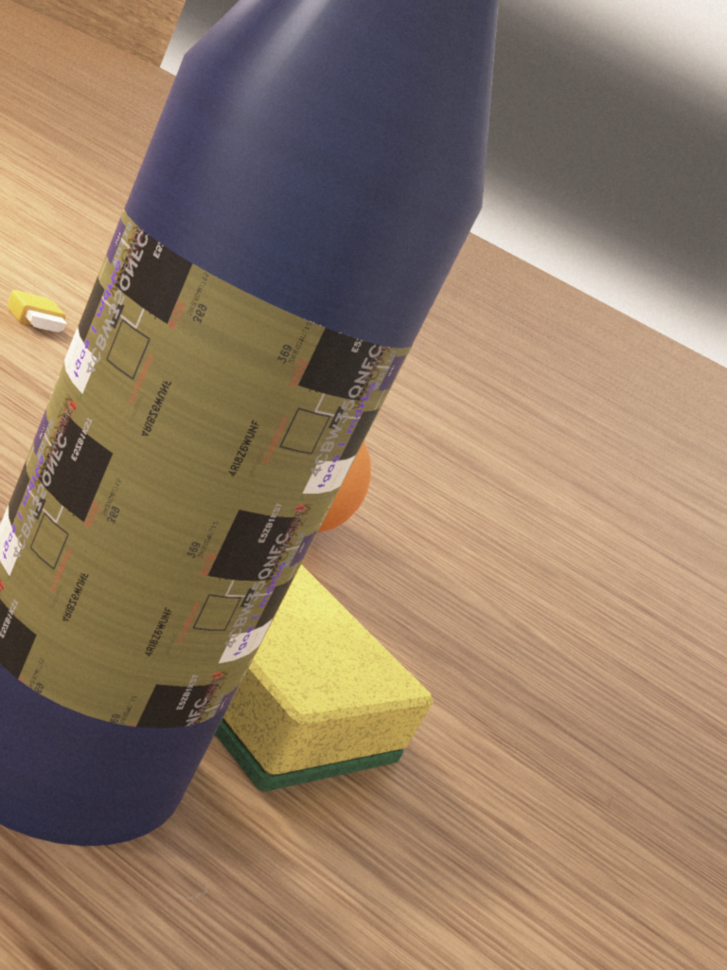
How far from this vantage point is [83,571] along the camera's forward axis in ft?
0.746

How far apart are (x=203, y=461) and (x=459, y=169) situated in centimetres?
8.4

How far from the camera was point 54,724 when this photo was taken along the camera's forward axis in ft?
0.786

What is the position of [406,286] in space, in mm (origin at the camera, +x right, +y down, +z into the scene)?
(9, -43, 216)

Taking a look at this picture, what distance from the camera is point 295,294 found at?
20.5 centimetres

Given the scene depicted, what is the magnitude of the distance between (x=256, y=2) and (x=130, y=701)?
0.160 m

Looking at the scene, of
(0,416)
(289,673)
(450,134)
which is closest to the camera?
(450,134)

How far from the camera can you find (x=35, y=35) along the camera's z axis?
3.034m

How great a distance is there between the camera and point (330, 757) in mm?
323

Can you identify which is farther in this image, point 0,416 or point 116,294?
point 0,416

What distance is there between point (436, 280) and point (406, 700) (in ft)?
0.543

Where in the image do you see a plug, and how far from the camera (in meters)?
(36, 312), 0.597 meters

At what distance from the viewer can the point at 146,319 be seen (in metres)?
0.212

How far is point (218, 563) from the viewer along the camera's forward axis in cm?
22.9

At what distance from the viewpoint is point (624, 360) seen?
235.5 centimetres

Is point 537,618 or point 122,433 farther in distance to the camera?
point 537,618

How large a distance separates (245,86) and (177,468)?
0.264 feet

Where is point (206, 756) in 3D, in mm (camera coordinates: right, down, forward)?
(-50, 86, 312)
